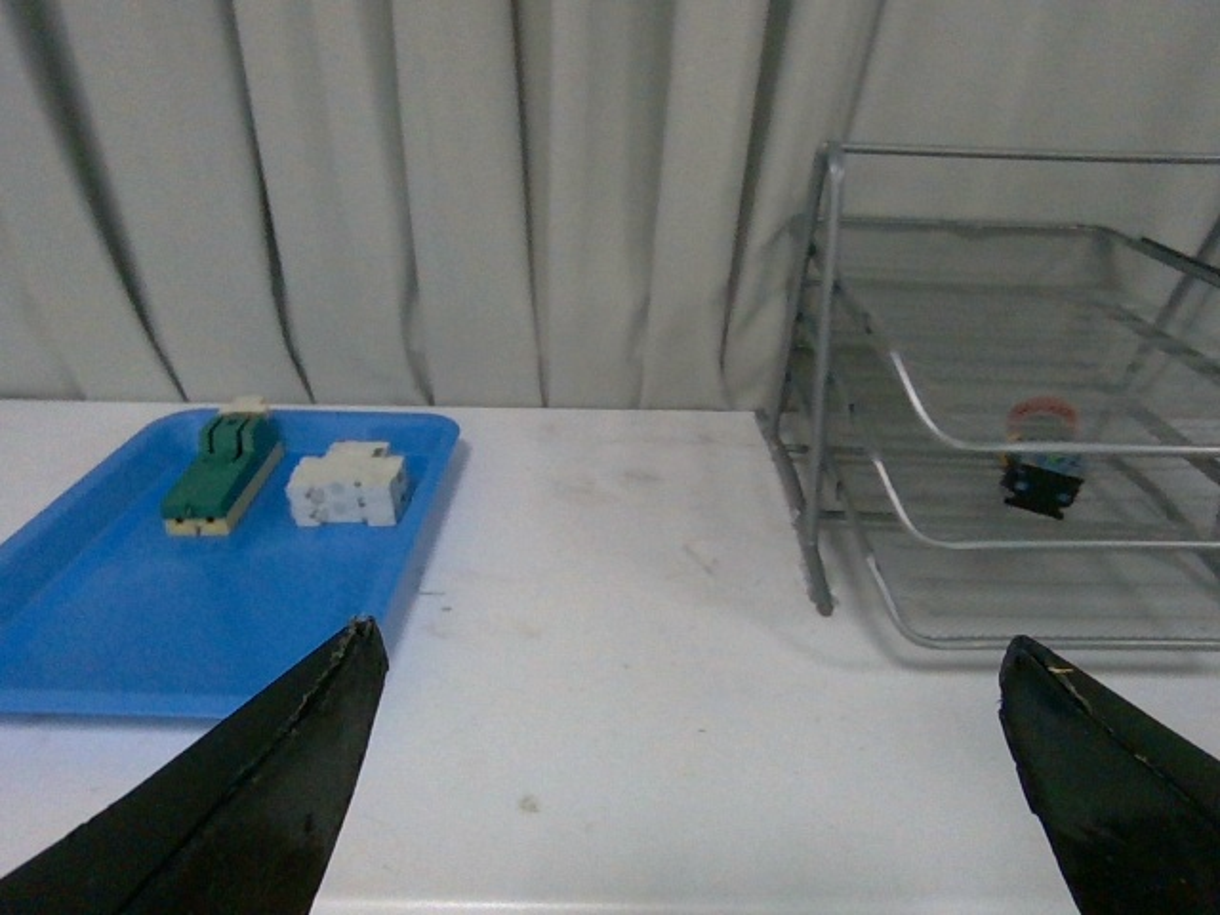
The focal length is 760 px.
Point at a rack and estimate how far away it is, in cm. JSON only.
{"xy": [824, 384], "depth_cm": 50.7}
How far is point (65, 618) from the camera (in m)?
0.494
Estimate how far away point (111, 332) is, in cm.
70.3
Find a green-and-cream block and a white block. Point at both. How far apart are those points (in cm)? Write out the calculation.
Green-and-cream block: at (218, 473), depth ~ 58.5 cm
White block: at (344, 488), depth ~ 56.5 cm
Difference across the image ~ 10.6 cm
Depth difference = 58.5 - 56.5 = 2.0 cm
Straight-line distance = sqrt(difference across the image**2 + depth difference**2) = sqrt(10.6**2 + 2.0**2) = 10.8 cm
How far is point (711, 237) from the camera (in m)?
0.639
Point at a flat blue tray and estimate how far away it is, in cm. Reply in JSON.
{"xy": [113, 589], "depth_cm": 51.7}
